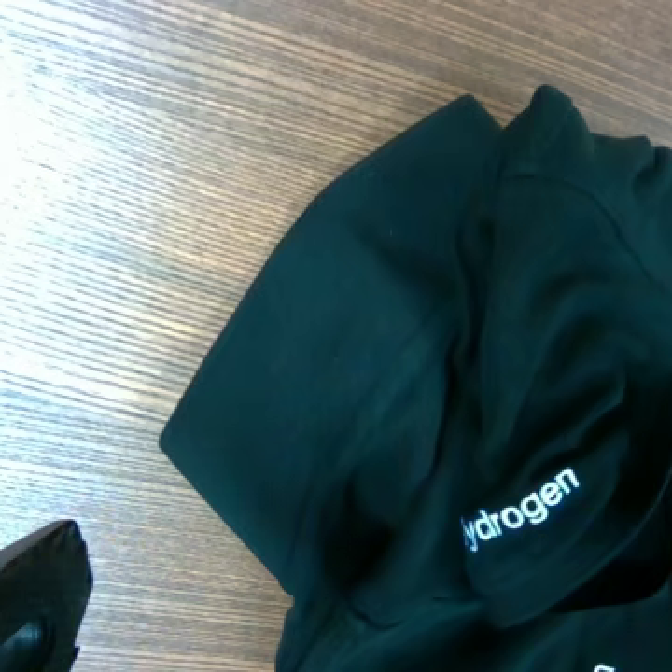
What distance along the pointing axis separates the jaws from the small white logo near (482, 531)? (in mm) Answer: Around 101 mm.
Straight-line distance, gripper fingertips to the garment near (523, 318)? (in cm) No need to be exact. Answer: Around 14 cm.
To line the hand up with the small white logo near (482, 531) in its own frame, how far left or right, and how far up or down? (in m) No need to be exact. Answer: Right 0.04 m, then down 0.09 m.
